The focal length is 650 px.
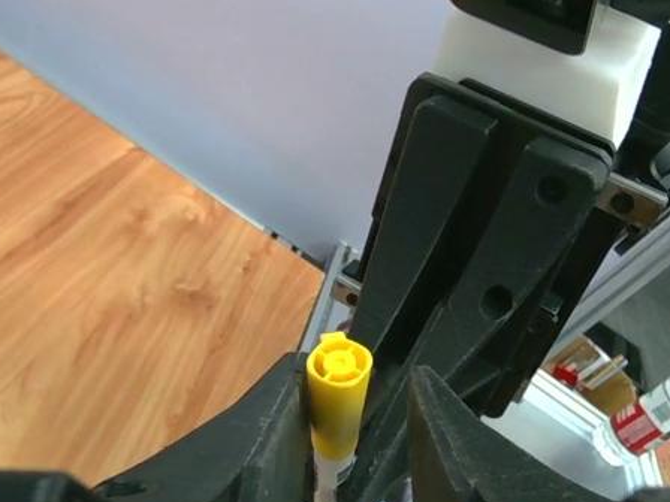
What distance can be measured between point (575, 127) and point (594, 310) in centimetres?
67.3

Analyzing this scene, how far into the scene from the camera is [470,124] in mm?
170

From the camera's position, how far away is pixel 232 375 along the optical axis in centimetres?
58.2

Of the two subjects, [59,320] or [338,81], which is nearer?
[59,320]

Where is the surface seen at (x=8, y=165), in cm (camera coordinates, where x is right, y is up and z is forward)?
(-29.8, 7.8, 60.3)

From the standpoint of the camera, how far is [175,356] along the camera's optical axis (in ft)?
1.839

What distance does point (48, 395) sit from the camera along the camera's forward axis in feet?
1.543

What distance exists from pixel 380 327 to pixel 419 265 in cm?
2.0

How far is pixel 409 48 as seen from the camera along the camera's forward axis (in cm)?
69.6

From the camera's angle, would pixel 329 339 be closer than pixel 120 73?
Yes

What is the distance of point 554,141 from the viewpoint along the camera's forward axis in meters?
0.170

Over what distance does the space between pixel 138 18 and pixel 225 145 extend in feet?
0.548

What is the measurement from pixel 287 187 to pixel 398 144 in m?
0.630

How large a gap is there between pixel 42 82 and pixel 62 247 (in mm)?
236

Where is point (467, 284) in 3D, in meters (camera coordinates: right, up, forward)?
(0.036, -0.009, 0.173)

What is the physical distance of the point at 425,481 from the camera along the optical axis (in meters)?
0.091

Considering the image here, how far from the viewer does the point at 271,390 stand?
11.6cm

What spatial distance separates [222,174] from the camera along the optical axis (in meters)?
0.822

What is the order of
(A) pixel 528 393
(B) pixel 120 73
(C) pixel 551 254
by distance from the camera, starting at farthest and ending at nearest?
(A) pixel 528 393 > (B) pixel 120 73 > (C) pixel 551 254

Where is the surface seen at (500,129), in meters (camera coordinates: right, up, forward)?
(0.045, 0.033, 0.176)

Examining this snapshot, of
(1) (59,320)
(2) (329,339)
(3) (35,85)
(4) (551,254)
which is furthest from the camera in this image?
(3) (35,85)

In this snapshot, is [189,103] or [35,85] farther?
[189,103]

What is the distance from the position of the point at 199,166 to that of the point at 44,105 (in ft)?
0.637
